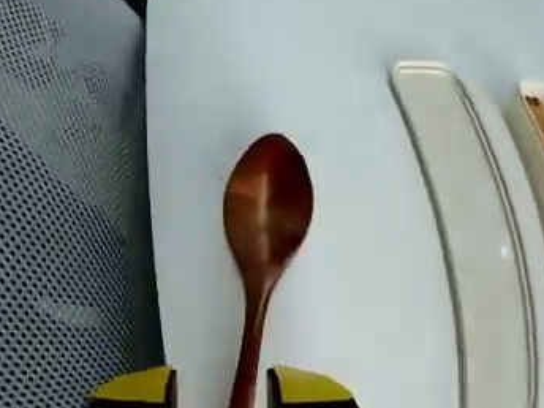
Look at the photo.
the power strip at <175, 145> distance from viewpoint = power strip not found
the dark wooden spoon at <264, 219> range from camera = 14.6 centimetres
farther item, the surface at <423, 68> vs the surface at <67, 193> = the surface at <423, 68>
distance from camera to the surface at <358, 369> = 13.5 centimetres
